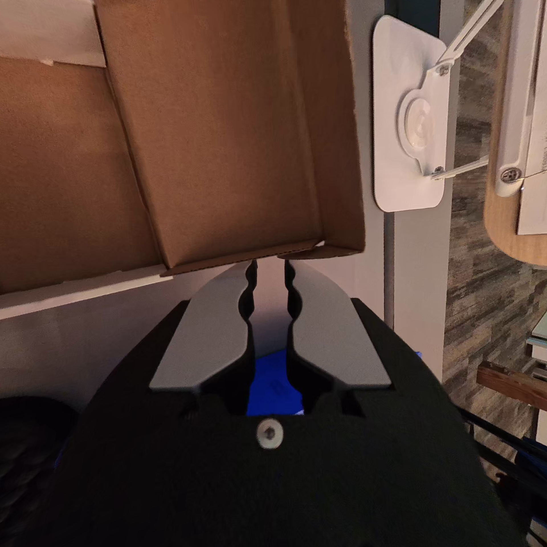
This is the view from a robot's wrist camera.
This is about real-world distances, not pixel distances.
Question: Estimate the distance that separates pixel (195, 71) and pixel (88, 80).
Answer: 97 mm

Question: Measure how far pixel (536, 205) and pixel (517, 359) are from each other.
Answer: 4004 mm

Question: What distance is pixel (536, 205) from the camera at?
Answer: 185 mm

